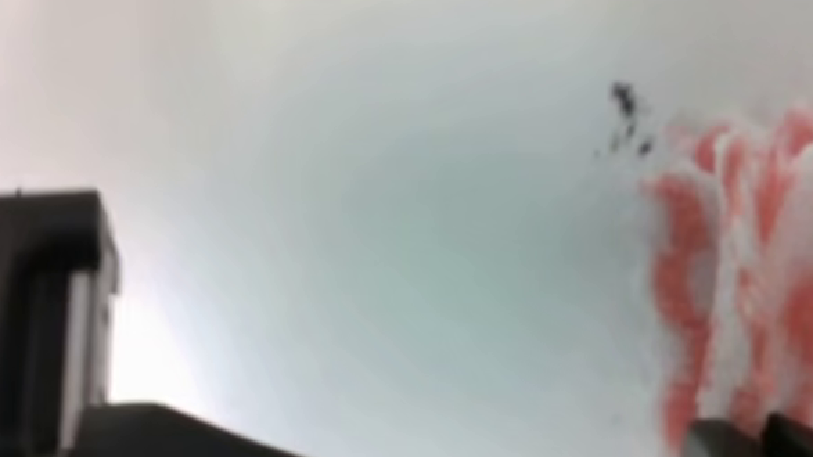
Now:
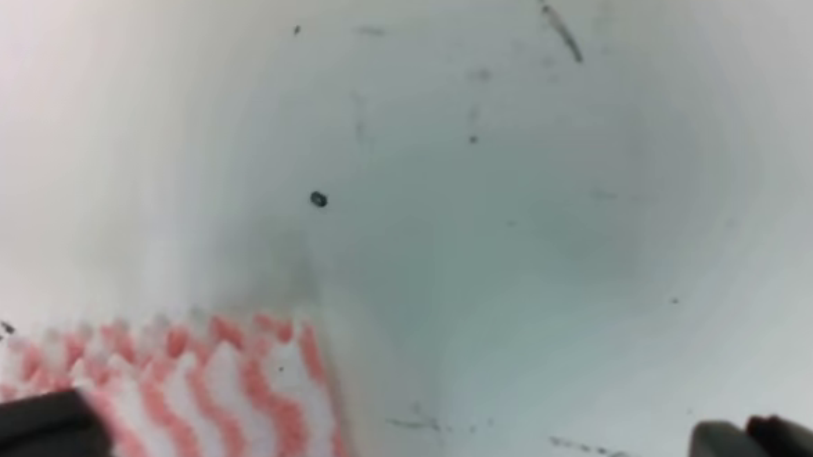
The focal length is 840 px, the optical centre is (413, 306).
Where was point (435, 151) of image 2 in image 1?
out of view
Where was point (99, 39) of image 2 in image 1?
out of view
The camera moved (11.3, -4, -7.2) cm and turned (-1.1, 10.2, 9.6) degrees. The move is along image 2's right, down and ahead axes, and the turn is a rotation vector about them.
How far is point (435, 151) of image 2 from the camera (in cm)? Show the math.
Match in image 1: out of view, so can't triangulate
Depth by eye ≈ 17.3 cm
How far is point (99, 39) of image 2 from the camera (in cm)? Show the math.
Match in image 1: out of view, so can't triangulate
Depth by eye ≈ 19.2 cm
